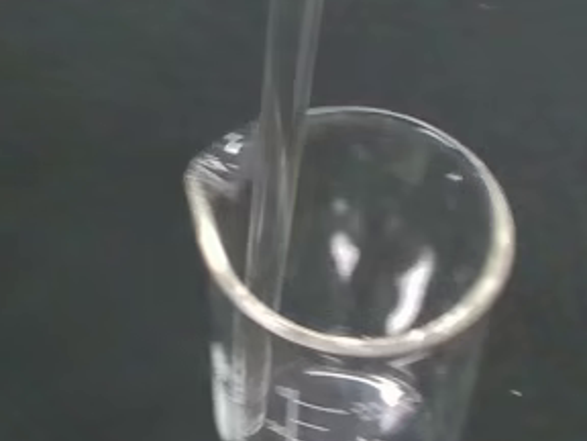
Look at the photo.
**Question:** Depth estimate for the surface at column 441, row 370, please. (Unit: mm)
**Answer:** about 274mm

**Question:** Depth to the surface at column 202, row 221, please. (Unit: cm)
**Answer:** about 27.3cm

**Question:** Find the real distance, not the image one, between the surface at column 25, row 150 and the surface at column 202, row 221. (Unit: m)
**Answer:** about 0.160m

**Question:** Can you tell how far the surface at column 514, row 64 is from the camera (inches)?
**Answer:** about 17.6in

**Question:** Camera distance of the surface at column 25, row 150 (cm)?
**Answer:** about 41.4cm

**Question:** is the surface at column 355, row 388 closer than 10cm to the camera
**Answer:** nope

